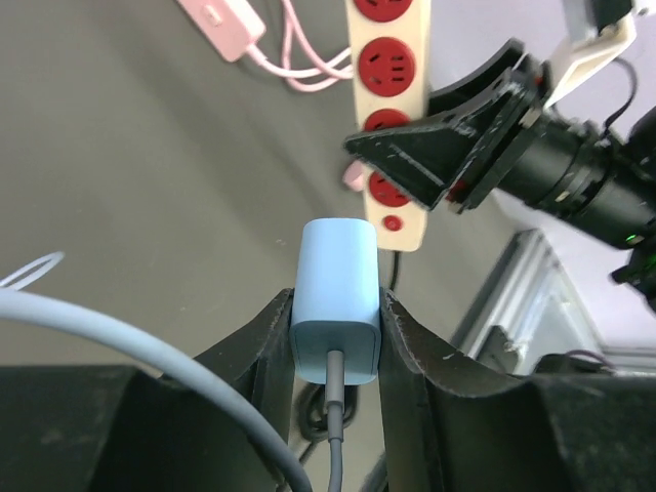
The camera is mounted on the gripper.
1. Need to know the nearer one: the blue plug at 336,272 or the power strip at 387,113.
The blue plug
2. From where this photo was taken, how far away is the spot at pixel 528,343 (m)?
0.609 meters
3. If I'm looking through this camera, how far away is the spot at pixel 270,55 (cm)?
41.5 centimeters
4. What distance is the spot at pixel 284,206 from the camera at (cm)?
39.8 centimeters
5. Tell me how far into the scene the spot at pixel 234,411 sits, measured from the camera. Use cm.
6.3 centimeters
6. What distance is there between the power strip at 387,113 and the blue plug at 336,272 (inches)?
6.7 inches
